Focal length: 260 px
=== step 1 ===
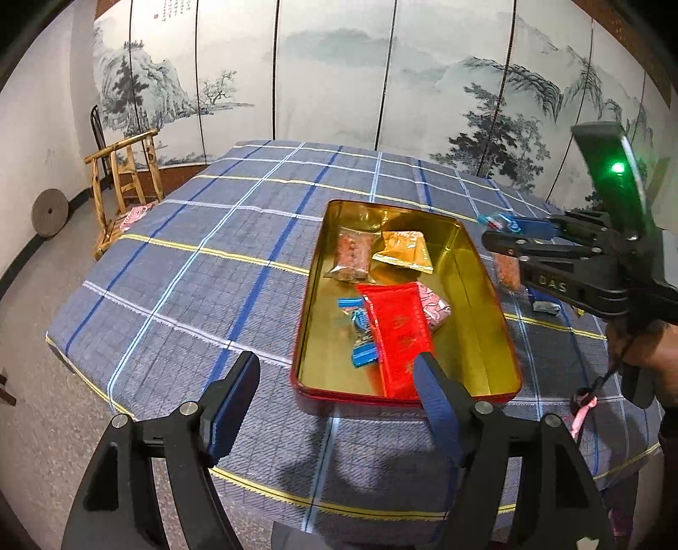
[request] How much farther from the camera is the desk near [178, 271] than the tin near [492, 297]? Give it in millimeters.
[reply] 53
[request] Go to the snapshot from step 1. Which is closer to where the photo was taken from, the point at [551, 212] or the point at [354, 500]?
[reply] point at [354, 500]
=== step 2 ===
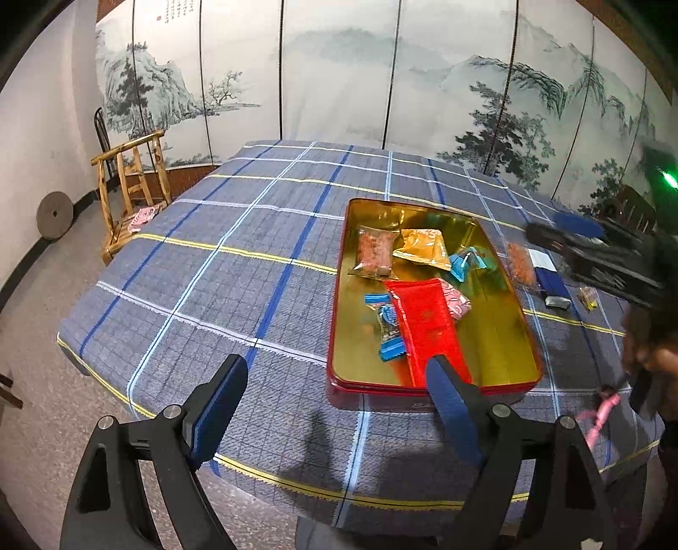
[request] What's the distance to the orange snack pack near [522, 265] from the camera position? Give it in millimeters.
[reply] 298
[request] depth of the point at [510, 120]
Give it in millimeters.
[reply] 785
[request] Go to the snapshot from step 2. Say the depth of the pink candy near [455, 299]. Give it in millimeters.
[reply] 237
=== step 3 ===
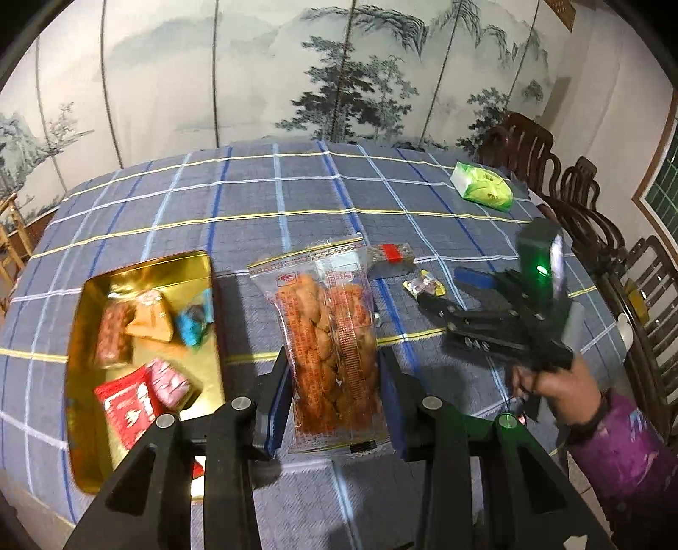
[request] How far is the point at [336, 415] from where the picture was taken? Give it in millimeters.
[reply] 110
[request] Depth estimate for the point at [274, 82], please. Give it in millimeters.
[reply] 752
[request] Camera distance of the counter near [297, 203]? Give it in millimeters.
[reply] 395
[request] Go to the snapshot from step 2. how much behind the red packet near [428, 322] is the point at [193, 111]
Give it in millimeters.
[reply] 845
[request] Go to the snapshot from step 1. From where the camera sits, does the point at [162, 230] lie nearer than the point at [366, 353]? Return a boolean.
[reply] False
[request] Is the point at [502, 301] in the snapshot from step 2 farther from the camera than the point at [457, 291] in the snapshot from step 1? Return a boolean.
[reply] False
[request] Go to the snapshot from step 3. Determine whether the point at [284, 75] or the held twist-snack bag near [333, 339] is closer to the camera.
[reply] held twist-snack bag near [333, 339]
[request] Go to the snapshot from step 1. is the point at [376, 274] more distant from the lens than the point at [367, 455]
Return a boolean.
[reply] True
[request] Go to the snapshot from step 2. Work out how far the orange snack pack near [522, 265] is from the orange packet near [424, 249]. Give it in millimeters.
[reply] 159
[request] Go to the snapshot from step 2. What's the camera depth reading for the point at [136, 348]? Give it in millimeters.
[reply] 202
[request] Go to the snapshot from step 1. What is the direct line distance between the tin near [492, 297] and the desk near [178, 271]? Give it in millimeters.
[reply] 346
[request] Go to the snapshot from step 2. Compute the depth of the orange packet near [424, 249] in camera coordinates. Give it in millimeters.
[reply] 286
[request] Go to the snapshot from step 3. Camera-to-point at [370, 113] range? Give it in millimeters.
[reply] 949
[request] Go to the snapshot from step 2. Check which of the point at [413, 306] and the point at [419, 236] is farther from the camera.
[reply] point at [419, 236]
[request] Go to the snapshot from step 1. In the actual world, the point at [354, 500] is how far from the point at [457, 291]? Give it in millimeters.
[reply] 244
